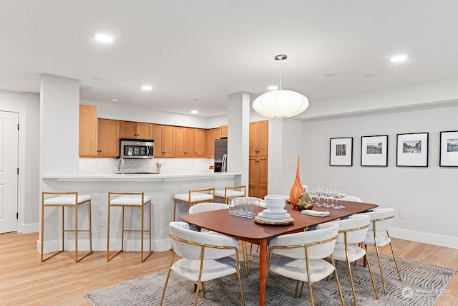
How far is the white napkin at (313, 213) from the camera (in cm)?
286.9
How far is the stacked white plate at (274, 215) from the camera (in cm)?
251.8
